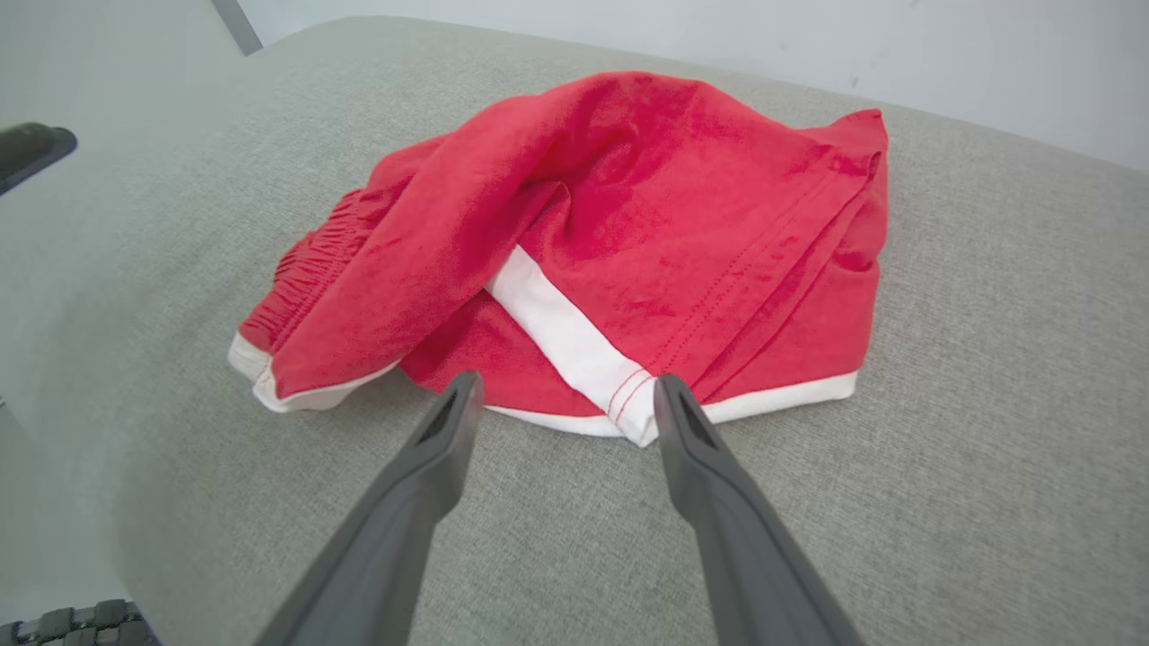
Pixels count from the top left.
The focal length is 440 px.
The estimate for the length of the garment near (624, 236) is 8.1 inches.
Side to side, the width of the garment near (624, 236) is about 5.2 inches.
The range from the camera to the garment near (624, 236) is 7.2 inches.
